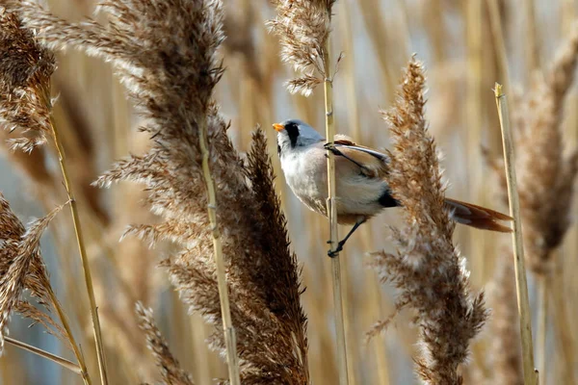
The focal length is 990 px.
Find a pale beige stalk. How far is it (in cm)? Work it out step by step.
Pixel: (83, 257)
Opposite edges: (45, 95), (106, 384)
Apparent size = sqrt((106 - 45)^2 + (384 - 95)^2) = 295 px
Real size: about 16.0 cm
Distance from the camera = focal length * real size / apparent size = 990 * 16.0 / 295 = 53.7 cm
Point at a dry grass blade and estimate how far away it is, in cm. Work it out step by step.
Pixel: (45, 355)
Opposite edges: (5, 337), (81, 371)
Apparent size = sqrt((81 - 5)^2 + (371 - 337)^2) = 83 px
Real size: about 4.5 cm
Distance from the camera = focal length * real size / apparent size = 990 * 4.5 / 83 = 53.7 cm
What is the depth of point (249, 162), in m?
0.567
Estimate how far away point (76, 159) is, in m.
0.848
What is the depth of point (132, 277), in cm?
84.4
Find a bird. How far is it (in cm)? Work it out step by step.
Pixel: (354, 181)
Opposite edges: (278, 152), (510, 231)
Apparent size = sqrt((510 - 278)^2 + (231 - 152)^2) = 245 px
Real size: about 17.4 cm
Distance from the camera = focal length * real size / apparent size = 990 * 17.4 / 245 = 70.3 cm
